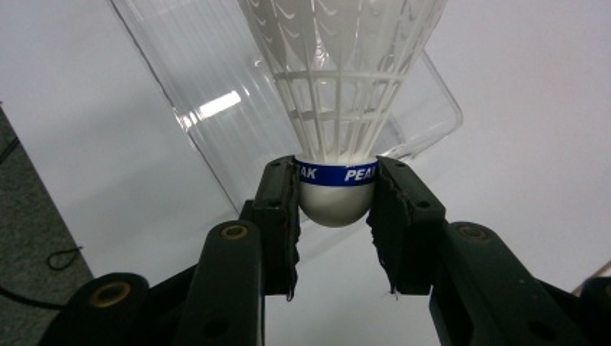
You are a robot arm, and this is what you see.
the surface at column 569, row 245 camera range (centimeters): 29.0
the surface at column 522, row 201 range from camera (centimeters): 28.7
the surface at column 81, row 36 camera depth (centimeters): 24.4
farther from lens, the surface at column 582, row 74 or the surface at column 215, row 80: surface at column 582, row 74
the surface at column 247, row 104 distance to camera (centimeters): 25.7
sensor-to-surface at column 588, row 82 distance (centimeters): 31.3
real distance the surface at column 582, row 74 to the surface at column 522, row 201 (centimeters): 15.1
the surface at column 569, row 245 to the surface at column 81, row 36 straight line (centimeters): 46.0
